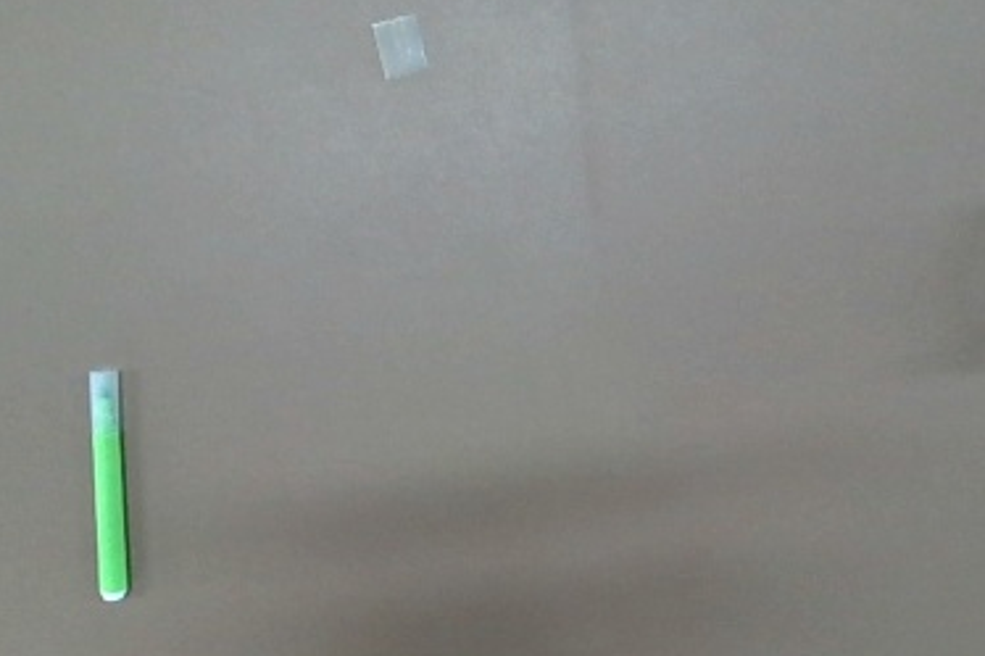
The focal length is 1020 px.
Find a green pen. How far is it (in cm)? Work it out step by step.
Location: (106, 383)
Edges: (103, 369), (115, 598)
Apparent span = sqrt((115 - 103)^2 + (598 - 369)^2) = 229 px
Real span ≈ 13.1 cm
Distance from the camera = focal length * real span / apparent span = 1020 * 13.1 / 229 = 58.3 cm
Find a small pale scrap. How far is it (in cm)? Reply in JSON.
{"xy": [399, 40], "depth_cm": 54.1}
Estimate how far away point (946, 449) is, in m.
0.565
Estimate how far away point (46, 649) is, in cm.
59.1
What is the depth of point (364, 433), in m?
0.570
